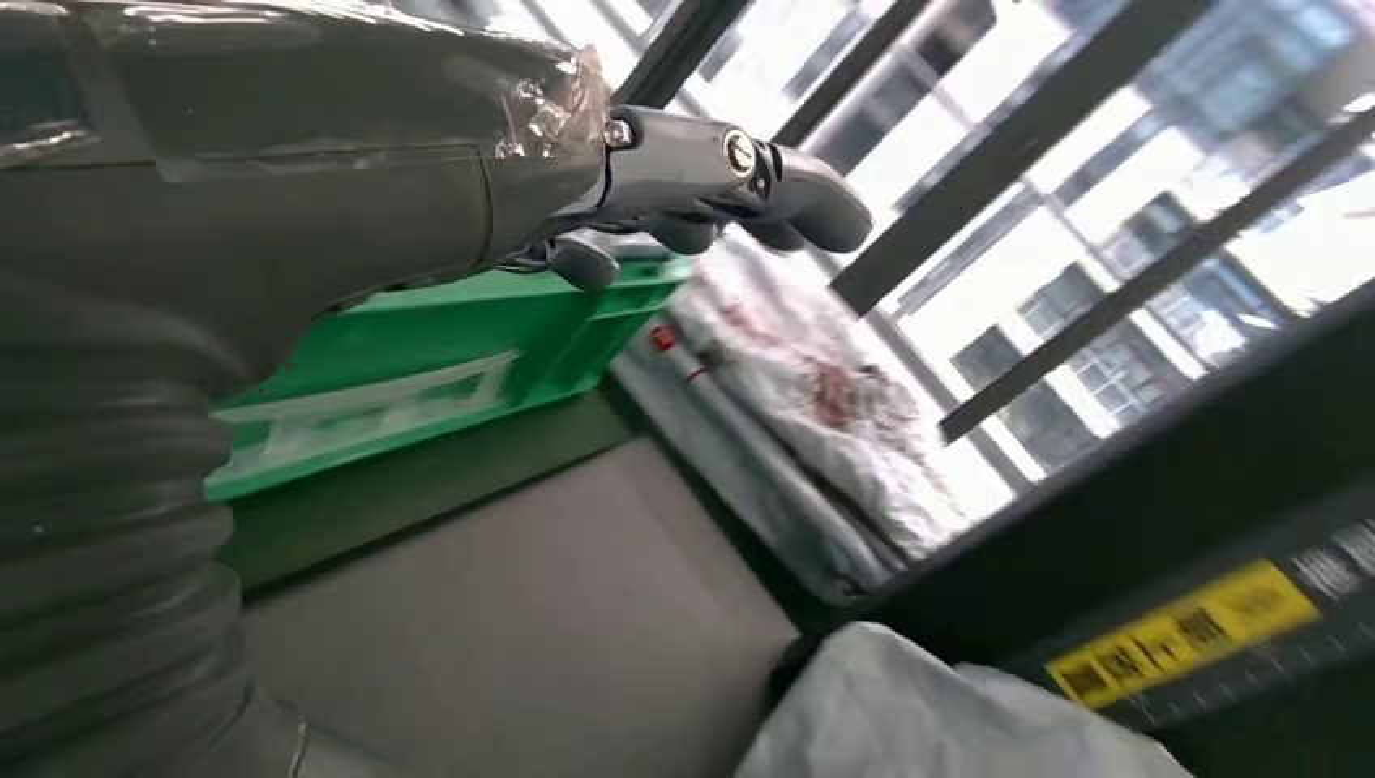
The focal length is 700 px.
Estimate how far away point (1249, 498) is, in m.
0.258
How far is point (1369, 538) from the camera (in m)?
0.243
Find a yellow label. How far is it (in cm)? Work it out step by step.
Pixel: (1247, 607)
Edges: (1168, 605), (1193, 667)
Apparent size = √((1193 − 1168)² + (667 − 605)²) = 67 px
Actual size ≈ 2.6 cm
Distance = focal length × actual size ÷ apparent size = 700 × 2.6 ÷ 67 = 27.2 cm
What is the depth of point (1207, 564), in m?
0.268
